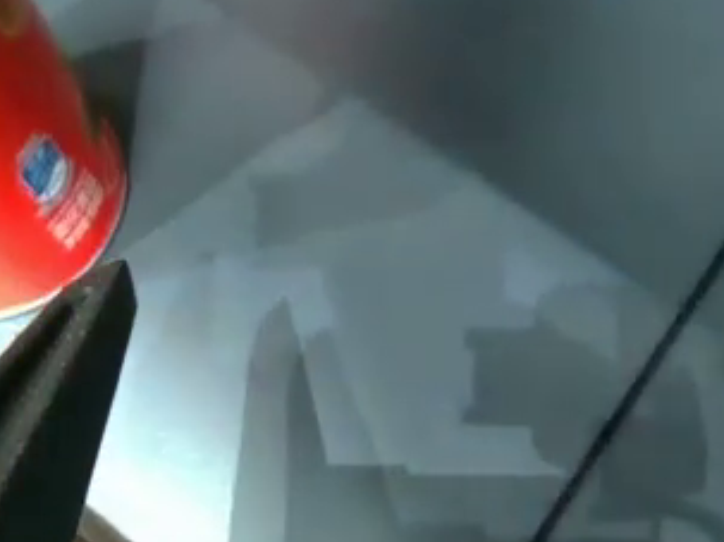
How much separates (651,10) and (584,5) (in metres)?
0.022

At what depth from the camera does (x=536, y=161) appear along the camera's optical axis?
224mm

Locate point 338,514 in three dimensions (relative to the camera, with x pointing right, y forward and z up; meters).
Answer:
(-0.006, 0.194, -0.061)

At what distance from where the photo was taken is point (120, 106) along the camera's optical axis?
0.234 meters

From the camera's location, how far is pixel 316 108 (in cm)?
23.1

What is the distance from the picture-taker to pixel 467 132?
0.745ft

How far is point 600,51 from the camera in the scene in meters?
0.237

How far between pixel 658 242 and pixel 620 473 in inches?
2.56

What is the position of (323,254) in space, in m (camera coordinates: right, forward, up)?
(-0.010, 0.216, 0.004)

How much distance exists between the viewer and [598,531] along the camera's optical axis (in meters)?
0.193

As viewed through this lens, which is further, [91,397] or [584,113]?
[584,113]

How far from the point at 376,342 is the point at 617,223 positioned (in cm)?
7.5

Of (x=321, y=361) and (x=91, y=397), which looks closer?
(x=91, y=397)

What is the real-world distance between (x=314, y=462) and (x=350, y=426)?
0.013m

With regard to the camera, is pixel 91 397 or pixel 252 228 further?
pixel 252 228

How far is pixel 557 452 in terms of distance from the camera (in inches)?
7.80

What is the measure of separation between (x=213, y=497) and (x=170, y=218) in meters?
0.077

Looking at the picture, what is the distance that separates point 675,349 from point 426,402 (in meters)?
0.068

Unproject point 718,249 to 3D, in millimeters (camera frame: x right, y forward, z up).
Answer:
(100, 216, 6)

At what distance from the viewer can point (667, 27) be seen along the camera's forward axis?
0.243m

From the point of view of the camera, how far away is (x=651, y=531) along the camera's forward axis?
192 millimetres
